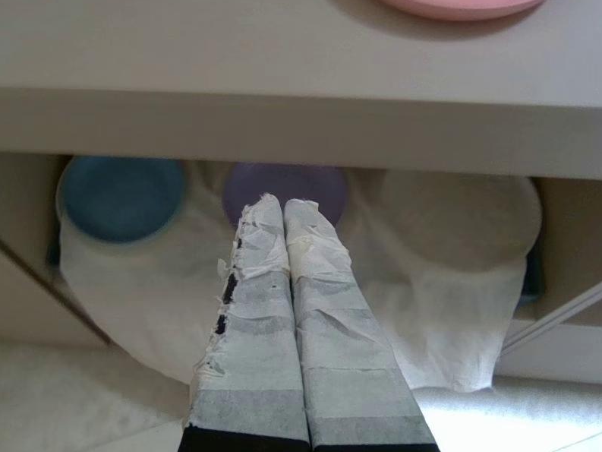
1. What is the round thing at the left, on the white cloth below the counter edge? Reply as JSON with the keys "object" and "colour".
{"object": "plate", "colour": "blue"}
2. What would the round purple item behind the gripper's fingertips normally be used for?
It looks like a plate, which is normally used for serving or holding food.
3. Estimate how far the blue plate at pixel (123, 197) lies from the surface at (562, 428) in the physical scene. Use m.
1.064
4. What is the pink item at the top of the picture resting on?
A plain, pale countertop
